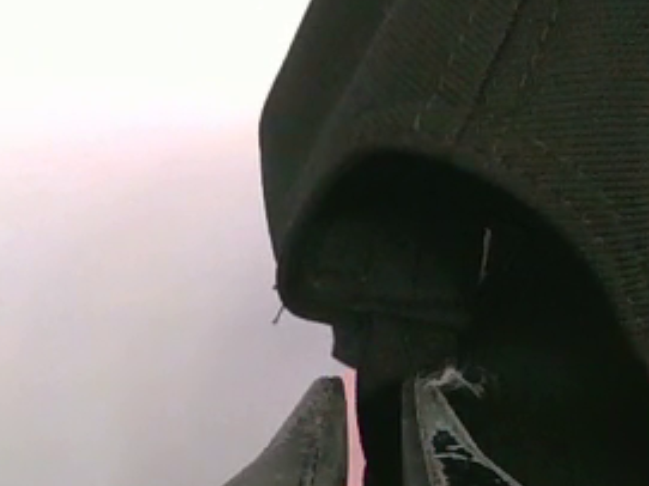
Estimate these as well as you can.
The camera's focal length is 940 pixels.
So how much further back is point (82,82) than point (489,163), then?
~44 centimetres

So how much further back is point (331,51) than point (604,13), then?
~3 centimetres

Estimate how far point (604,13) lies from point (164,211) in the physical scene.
~49 centimetres

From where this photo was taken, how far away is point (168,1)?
~55 centimetres

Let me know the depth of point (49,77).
~56 centimetres

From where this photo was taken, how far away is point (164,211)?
~60 centimetres

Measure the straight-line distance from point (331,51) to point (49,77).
~44 centimetres

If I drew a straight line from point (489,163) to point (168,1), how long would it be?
~46 centimetres

